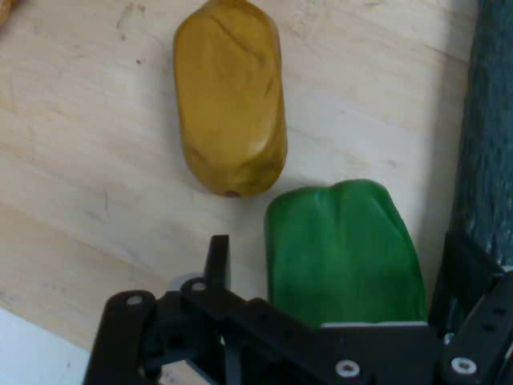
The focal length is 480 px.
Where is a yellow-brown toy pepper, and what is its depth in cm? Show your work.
Pixel: (231, 96)
Opposite edges: (177, 101), (283, 94)
Apparent size = sqrt((283 - 177)^2 + (101 - 94)^2) = 106 px
Actual size ≈ 4.4 cm
Depth = focal length * actual size / apparent size = 480 * 4.4 / 106 = 19.9 cm
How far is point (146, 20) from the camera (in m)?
0.259
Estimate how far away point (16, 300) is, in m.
0.231
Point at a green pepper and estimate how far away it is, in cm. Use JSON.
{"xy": [344, 252], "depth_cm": 18.8}
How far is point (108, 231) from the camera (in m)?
0.237
